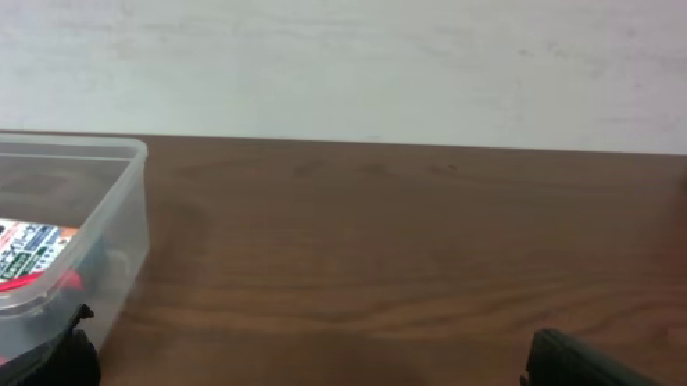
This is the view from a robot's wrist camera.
### Do you know how far the fingertips are from the container near (60,181)? Answer in inches. Round it.
14 inches

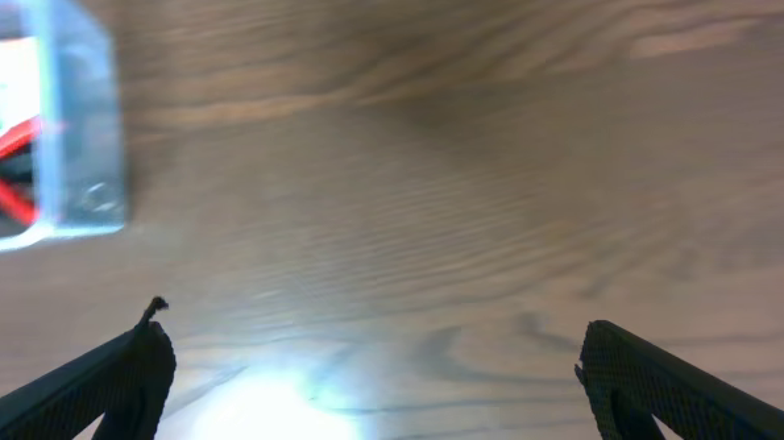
### Do you know how far the fingertips are from the container near (67,84)? Answer in inches. Round it.
11 inches

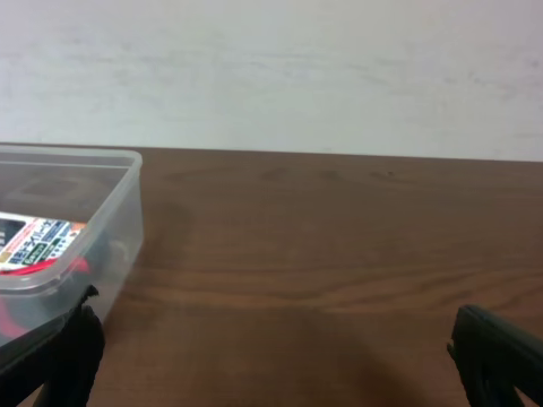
### Do you know how far the fingertips are from the container near (71,184)? Answer in inches. Round it.
14 inches

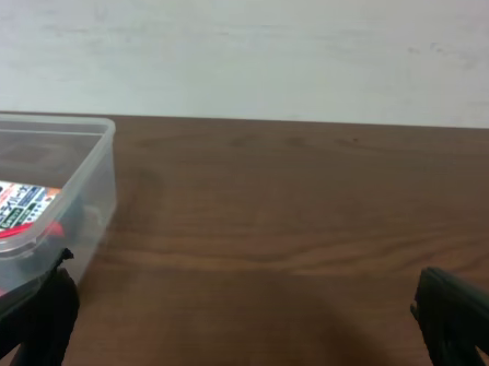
### Do you know how far the fingertips are from the container near (45,151)? Answer in inches. Round it.
14 inches

